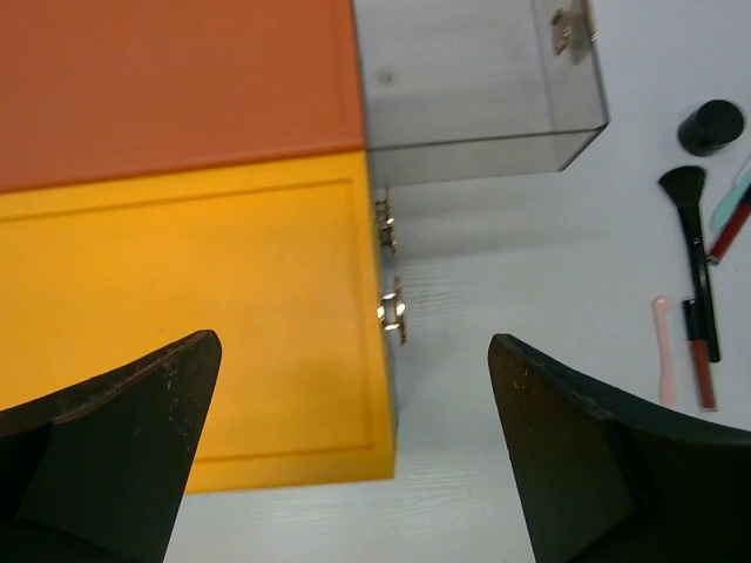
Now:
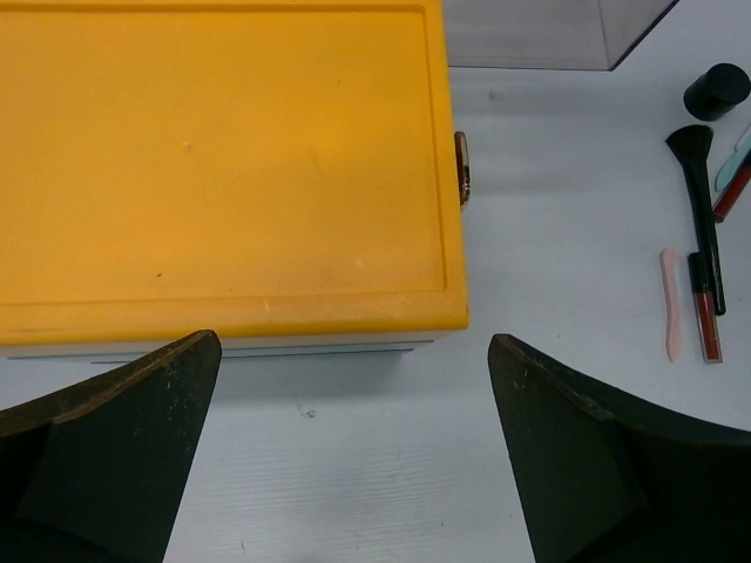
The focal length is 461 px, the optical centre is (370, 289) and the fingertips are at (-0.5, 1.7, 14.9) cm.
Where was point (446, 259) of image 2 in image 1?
[372, 412]
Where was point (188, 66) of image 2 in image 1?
[156, 255]
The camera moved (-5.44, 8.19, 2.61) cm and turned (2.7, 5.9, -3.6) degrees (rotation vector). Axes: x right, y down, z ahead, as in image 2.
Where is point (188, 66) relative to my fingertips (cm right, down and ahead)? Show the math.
Same point in image 1: (156, 255)
Lens distortion: small
Corrected for the turn = (156, 255) rotated by (-2.7, -5.9, 3.6) degrees = (98, 260)
Disparity in y = 260 − 66 = 194 px
Pixels from centre = 260 − 289 = -29 px
Depth = (focal length × move down − pixels from centre × move ahead) ÷ disparity = (461 × 8.19 − (-29) × 2.61) ÷ 194 = (3775.59 − (-75.69)) ÷ 194 = 3851.28 ÷ 194 = 19.9 cm
Right of the camera ≈ -8.0 cm
Down from the camera ≈ -9.8 cm
Offset = (right, down, depth) − fingertips = (-8.0, -9.8, 19.9) − (-0.5, 1.7, 14.9) = (-7.5, -11.5, 5.0) cm
Would closing now pinch that exact spot? no
